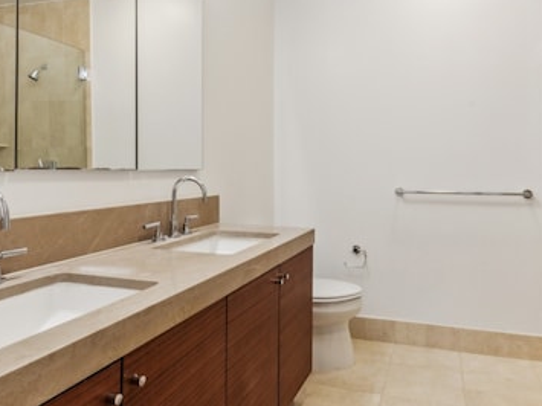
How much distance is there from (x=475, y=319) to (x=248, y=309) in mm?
1728

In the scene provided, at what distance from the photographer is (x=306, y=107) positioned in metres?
2.76

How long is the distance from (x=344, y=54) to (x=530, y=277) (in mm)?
1641

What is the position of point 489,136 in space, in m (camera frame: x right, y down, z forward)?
(1.21, -0.37, 2.41)

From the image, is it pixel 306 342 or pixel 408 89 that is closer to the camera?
pixel 306 342

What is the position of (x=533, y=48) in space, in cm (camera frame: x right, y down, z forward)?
(141, -83, 229)

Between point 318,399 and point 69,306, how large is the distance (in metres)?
1.31

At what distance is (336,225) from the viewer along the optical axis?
9.02ft

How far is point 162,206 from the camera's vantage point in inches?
68.7

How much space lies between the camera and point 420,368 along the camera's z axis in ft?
7.69

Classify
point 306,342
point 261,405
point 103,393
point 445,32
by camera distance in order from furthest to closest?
point 445,32
point 306,342
point 261,405
point 103,393

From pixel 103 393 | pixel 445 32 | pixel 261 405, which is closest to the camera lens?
pixel 103 393

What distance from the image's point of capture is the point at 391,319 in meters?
2.67

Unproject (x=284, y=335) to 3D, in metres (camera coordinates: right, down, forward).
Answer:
(0.05, 0.47, 1.64)

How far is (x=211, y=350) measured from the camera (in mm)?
1120

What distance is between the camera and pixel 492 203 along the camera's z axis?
2434 millimetres

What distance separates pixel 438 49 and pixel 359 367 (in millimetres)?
1797

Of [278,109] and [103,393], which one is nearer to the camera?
[103,393]

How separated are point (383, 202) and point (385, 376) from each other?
95cm

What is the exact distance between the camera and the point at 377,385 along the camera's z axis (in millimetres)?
2172

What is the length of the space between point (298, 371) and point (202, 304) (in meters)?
0.91

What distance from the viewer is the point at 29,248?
118 centimetres

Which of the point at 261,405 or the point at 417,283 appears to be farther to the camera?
the point at 417,283
